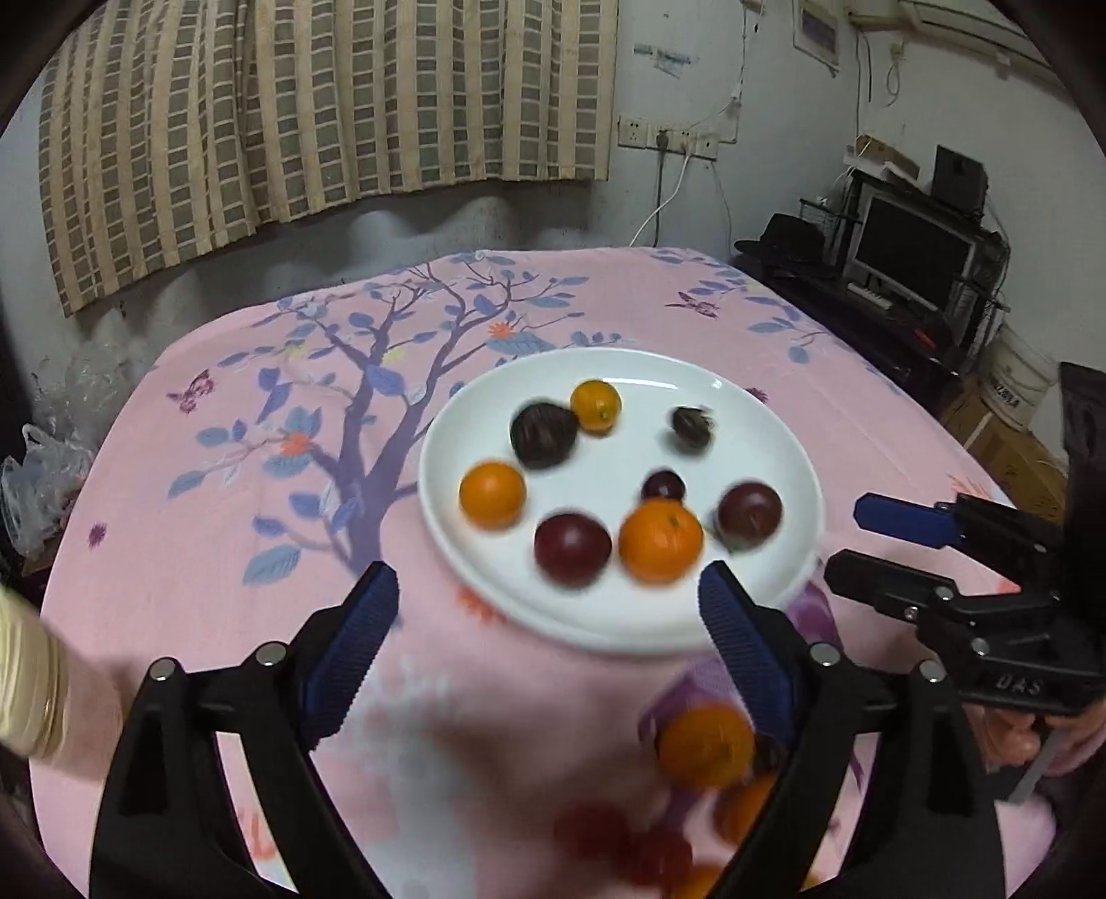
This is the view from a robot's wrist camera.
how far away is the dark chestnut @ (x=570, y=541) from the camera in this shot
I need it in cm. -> 19.9 centimetres.
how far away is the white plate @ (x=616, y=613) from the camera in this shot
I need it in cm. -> 20.5 centimetres.
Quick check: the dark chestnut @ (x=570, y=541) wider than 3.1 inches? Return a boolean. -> False
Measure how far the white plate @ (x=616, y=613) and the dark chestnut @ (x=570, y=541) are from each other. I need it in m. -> 0.046 metres.
